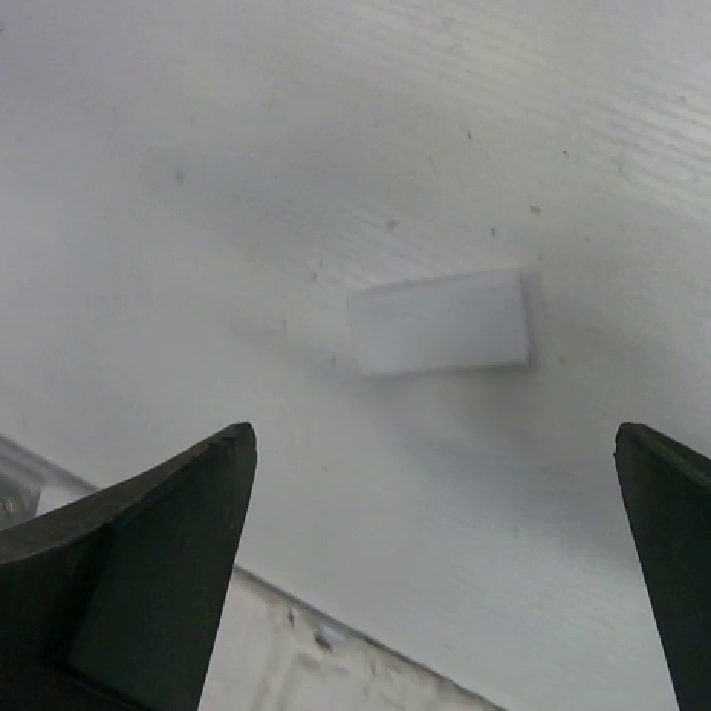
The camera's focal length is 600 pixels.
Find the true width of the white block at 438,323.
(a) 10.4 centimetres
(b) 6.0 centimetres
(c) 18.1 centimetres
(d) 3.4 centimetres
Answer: d
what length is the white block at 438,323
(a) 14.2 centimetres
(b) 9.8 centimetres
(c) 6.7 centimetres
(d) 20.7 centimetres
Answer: c
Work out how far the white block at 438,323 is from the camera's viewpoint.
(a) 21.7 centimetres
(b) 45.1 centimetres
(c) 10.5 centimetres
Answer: a
